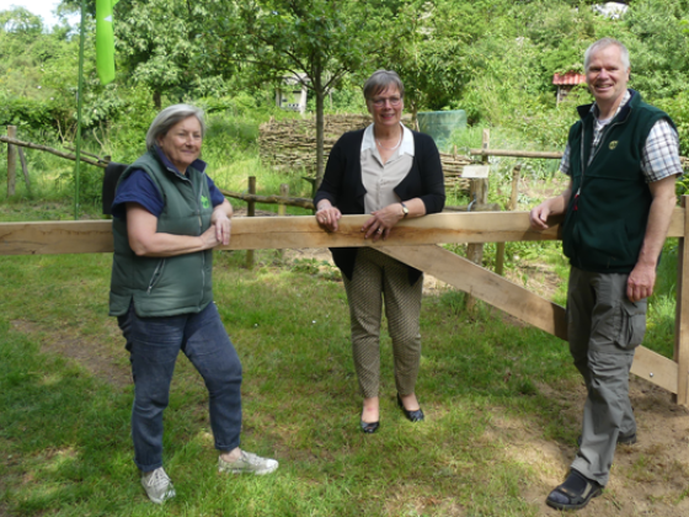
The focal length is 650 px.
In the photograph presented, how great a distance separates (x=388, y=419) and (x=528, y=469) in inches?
32.2

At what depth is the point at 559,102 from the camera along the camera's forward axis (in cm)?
2150

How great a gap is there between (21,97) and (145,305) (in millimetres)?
17853

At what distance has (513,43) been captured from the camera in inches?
1050

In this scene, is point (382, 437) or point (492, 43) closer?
point (382, 437)

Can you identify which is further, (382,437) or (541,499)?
(382,437)

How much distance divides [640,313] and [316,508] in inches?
64.0

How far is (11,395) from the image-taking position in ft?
13.1

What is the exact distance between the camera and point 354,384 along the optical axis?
412cm

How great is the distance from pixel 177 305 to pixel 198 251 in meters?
0.23

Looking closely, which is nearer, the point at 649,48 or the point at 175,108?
the point at 175,108

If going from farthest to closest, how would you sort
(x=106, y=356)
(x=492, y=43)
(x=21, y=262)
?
1. (x=492, y=43)
2. (x=21, y=262)
3. (x=106, y=356)

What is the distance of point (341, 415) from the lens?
3.68 m

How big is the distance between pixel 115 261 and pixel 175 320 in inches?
13.1

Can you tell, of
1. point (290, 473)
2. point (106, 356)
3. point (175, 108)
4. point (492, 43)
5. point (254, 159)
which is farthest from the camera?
point (492, 43)

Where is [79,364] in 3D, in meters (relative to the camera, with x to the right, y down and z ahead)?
(-1.82, 0.73, 4.54)

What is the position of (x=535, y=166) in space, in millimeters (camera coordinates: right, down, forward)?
(3614, -1731, 12248)

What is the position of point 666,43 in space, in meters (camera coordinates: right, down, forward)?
(9.85, -6.57, 19.73)

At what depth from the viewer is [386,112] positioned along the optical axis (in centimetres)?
304

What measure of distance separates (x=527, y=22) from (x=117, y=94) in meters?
21.6

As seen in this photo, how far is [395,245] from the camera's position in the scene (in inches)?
119

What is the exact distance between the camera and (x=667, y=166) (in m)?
2.51

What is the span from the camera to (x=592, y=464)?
283 cm
